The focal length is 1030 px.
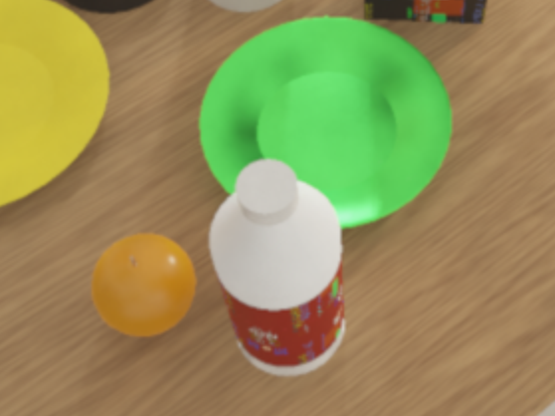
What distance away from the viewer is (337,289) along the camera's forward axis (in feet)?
1.910

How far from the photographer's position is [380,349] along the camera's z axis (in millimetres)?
649

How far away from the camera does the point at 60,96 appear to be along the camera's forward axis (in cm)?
75.0

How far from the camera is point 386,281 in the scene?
67.0 centimetres
